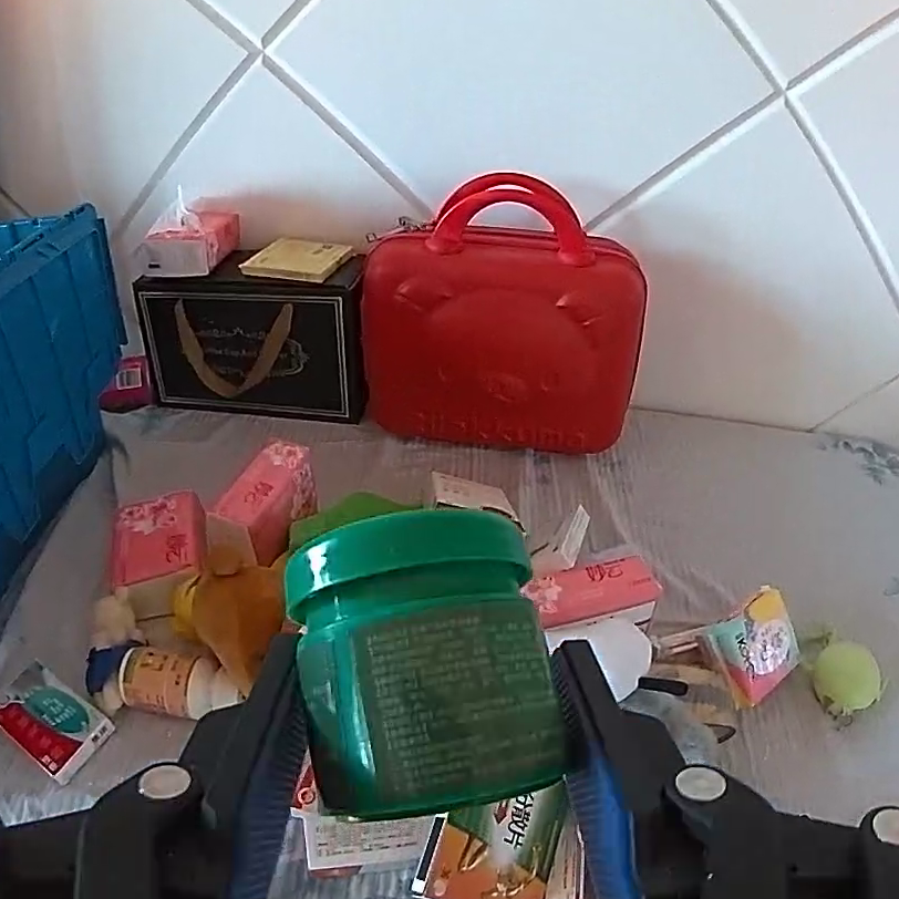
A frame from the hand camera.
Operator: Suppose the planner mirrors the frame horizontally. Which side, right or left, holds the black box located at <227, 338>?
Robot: Right.
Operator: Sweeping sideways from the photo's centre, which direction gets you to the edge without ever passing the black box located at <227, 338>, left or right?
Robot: Right.
